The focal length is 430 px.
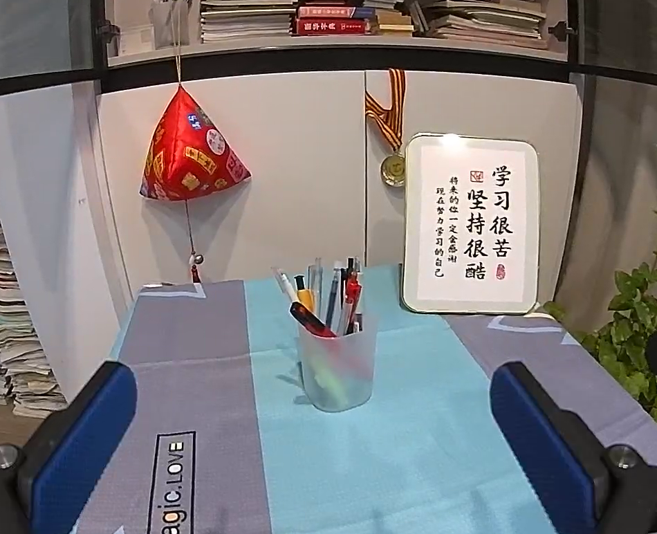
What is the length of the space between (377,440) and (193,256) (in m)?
0.492

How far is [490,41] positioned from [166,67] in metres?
0.716

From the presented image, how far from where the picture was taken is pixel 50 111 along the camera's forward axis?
0.611 m

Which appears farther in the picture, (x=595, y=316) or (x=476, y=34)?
(x=595, y=316)

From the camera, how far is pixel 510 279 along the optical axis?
0.541 m

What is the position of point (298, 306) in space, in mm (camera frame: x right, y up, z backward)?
(-27, -35, -375)

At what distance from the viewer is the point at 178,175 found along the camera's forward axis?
2.015 feet

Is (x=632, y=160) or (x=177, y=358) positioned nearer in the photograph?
(x=177, y=358)

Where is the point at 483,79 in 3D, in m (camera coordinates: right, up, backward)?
(0.323, 0.381, -0.772)

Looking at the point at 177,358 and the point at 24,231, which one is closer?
the point at 177,358

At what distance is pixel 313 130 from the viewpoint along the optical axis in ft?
2.535

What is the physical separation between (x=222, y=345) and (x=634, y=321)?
26.02 inches

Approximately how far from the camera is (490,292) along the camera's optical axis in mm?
546

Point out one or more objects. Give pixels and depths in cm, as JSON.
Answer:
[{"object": "translucent plastic cup", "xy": [337, 371], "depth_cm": 38.4}, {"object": "red ornament", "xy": [192, 156], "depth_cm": 63.0}, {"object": "framed calligraphy sign", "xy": [472, 225], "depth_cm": 54.7}]

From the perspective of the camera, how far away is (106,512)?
0.279m

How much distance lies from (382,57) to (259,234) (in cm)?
43.1

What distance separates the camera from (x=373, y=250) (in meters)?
0.906

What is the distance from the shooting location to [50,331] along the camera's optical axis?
31.81 inches
